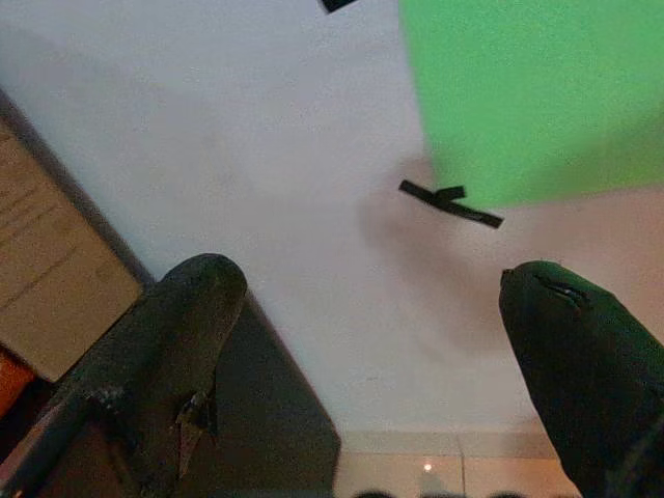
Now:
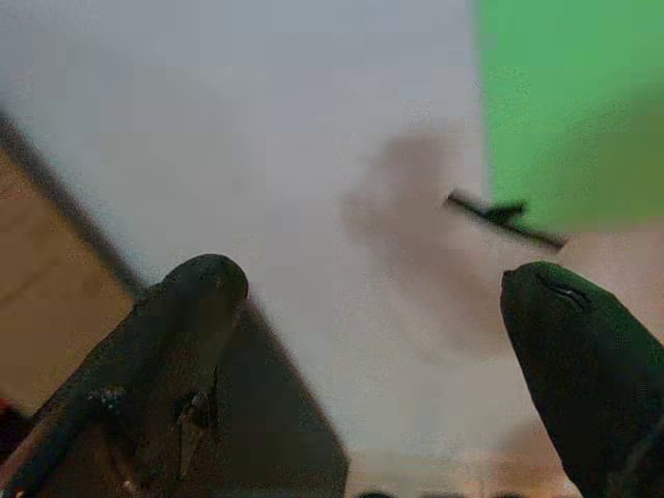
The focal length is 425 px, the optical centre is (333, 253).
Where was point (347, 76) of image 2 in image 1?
[309, 82]
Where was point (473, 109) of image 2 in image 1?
[412, 104]
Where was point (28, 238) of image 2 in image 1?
[53, 230]
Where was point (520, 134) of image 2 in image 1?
[452, 123]
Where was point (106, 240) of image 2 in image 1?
[117, 235]
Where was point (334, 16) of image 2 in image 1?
[295, 35]
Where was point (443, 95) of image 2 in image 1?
[387, 94]
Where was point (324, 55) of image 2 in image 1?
[289, 66]
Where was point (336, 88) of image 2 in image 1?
[302, 93]
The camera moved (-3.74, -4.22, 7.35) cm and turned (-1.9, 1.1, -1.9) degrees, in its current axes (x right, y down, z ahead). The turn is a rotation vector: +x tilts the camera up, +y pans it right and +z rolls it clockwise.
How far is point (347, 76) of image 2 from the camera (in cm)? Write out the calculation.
Match in image 1: (309, 82)
Lens distortion: small
Corrected for the turn = (309, 82) rotated by (1.9, -1.1, 1.9) degrees = (306, 64)
Parallax in x = 306 − 347 = -41 px
Pixels from centre = 306 − 333 = -27 px
Depth = (focal length × move right − pixels from centre × move ahead) / parallax = (425 × (-3.74) − (-27) × 7.35) / (-41) = (-1589.5 − (-198.45)) / (-41) = -1391.05 / (-41) = 33.9 cm
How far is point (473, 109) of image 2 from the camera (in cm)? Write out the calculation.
Match in image 1: (412, 104)
Lens distortion: small
Corrected for the turn = (412, 104) rotated by (1.9, -1.1, 1.9) degrees = (410, 91)
Parallax in x = 410 − 473 = -63 px
Pixels from centre = 410 − 333 = 77 px
Depth = (focal length × move right − pixels from centre × move ahead) / parallax = (425 × (-3.74) − 77 × 7.35) / (-63) = (-1589.5 − 565.95) / (-63) = -2155.45 / (-63) = 34.2 cm
